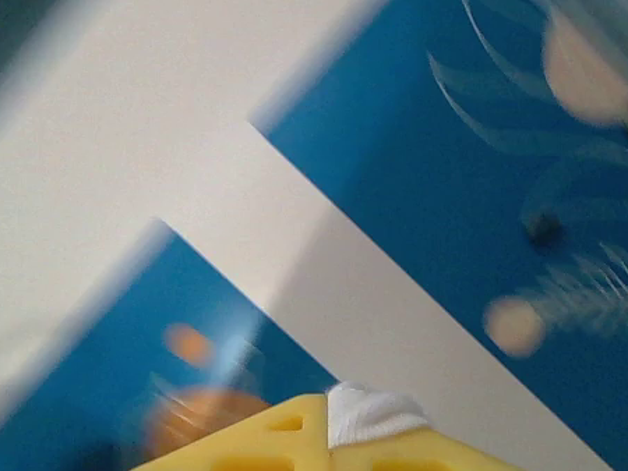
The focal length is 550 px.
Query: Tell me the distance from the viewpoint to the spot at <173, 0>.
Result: Roughly 48 cm.
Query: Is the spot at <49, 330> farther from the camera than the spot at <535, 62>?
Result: Yes
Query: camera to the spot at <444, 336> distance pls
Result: It's about 53 cm away.
